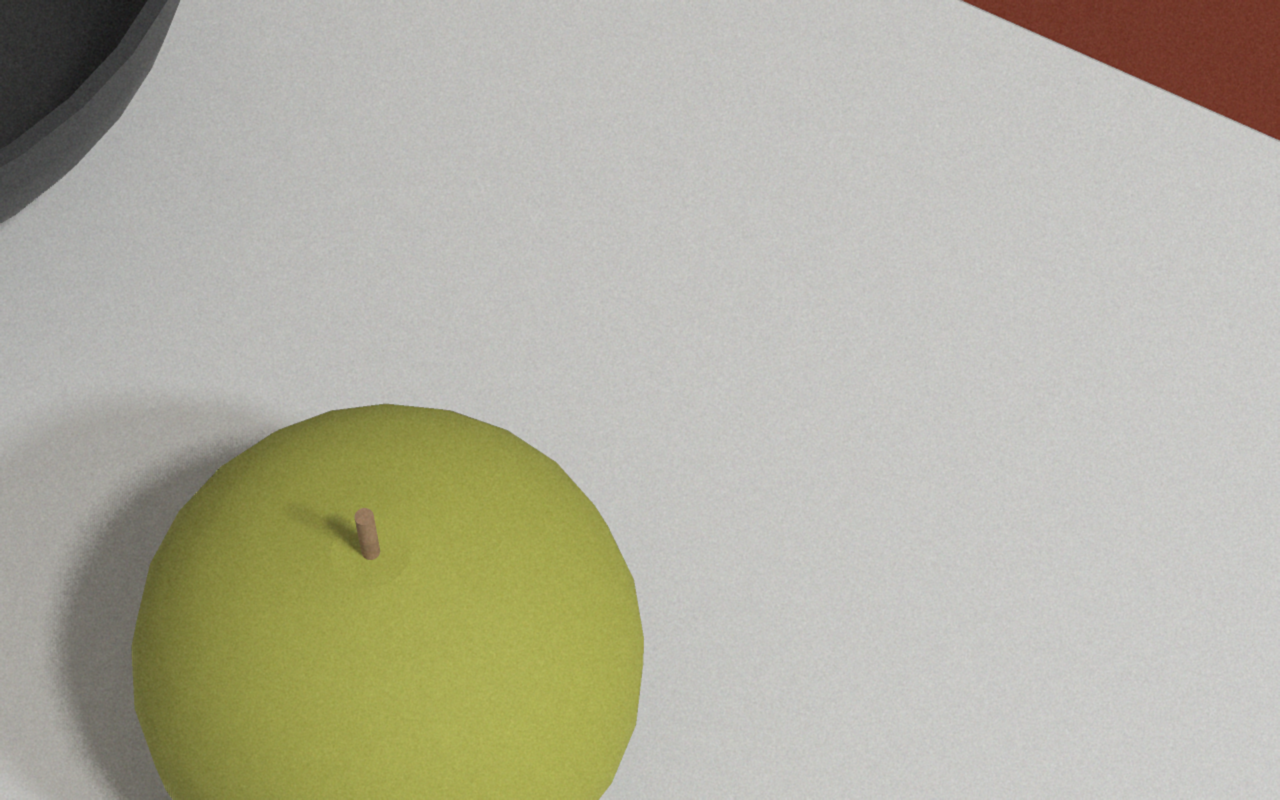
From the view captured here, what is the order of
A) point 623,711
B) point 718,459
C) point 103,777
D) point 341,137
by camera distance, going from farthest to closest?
point 341,137 → point 718,459 → point 103,777 → point 623,711

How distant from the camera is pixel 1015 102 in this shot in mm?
438

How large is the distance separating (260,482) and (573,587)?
45 millimetres

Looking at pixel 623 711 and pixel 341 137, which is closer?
pixel 623 711

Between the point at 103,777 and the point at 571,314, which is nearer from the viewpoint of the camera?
the point at 103,777

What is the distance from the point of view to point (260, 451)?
1.092 ft

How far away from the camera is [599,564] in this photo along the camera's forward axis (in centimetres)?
33.0

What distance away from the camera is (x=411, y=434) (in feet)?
1.08

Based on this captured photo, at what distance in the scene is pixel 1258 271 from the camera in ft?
1.38

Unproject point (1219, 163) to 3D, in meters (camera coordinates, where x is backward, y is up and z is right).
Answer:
(-0.432, 0.043, 0.106)

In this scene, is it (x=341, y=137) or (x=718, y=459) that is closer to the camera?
(x=718, y=459)

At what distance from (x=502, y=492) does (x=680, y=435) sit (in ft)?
0.27

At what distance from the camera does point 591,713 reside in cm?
32.3

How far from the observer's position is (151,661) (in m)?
0.32

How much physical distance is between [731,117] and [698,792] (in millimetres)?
131

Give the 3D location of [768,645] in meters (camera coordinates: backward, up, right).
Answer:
(-0.382, -0.040, 0.021)

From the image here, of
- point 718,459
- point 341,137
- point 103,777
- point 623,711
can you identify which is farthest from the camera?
point 341,137

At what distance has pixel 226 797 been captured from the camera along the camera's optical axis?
31.7cm

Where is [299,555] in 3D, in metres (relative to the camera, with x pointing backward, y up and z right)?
(-0.315, -0.021, -0.045)

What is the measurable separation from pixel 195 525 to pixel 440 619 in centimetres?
4.0

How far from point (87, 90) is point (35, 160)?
1.4 centimetres

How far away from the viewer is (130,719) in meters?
0.37

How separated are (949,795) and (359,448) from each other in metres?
0.11
